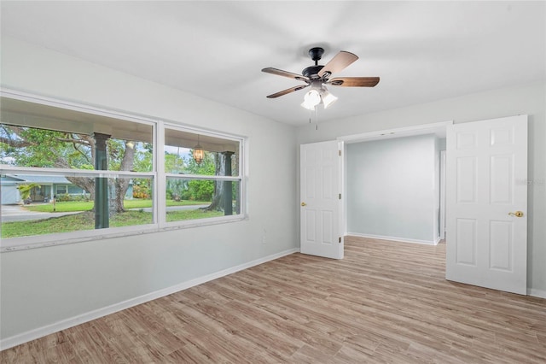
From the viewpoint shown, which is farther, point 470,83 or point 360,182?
point 360,182

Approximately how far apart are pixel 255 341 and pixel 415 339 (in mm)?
1335

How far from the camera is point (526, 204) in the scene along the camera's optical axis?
3.01 m

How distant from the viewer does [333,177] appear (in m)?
4.54

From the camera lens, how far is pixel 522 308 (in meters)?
2.67

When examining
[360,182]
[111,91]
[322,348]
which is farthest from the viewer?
[360,182]

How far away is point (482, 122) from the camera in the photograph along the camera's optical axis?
3258 millimetres

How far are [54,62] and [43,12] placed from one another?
0.63 m

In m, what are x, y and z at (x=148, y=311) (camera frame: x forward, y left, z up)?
(2.67, 1.30, -1.34)

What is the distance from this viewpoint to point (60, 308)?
2338 millimetres

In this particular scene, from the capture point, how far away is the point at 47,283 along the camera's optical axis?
89.5 inches

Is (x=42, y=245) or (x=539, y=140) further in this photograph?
(x=539, y=140)

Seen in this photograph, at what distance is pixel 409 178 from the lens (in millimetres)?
5770

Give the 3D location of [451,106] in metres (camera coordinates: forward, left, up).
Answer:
(3.55, -2.46, 1.04)

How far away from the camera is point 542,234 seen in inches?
118

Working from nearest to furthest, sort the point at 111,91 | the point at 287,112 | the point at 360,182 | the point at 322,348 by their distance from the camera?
1. the point at 322,348
2. the point at 111,91
3. the point at 287,112
4. the point at 360,182

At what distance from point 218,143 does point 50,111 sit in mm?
1966

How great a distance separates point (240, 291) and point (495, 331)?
2512 mm

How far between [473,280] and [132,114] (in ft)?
15.2

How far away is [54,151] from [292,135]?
367cm

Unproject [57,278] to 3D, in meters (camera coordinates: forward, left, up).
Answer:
(2.33, 1.94, -0.87)

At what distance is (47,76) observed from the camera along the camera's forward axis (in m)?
2.30

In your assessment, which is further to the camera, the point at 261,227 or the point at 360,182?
the point at 360,182
